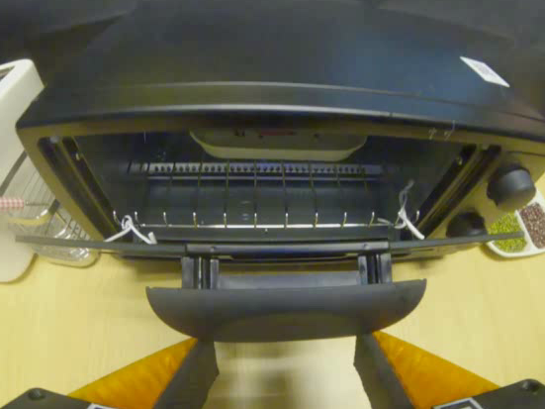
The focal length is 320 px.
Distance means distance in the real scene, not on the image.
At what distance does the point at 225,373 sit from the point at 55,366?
0.522ft

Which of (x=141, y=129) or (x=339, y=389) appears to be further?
(x=339, y=389)

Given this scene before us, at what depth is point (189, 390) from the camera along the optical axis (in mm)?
99

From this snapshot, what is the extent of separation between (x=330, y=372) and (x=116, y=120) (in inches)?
9.63

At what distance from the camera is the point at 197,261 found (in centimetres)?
13.2

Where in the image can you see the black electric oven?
(287, 122)

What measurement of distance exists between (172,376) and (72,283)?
22.1cm

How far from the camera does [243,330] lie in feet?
0.358

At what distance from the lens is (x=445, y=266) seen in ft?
0.915

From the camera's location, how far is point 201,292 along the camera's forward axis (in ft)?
0.328

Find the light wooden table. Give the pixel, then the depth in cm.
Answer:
(39, 329), 21.9 cm

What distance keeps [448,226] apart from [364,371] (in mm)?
126

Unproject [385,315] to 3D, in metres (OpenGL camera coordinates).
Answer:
(0.042, -0.048, -0.107)

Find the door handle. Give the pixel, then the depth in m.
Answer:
(287, 310), 0.101 m

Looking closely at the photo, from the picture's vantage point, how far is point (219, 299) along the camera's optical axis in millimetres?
100

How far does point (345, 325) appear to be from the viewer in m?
0.111

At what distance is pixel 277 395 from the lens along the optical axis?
0.205 m

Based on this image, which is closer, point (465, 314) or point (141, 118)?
point (141, 118)

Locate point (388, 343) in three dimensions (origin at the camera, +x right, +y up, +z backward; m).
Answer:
(0.050, -0.069, -0.120)

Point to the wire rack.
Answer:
[258, 191]
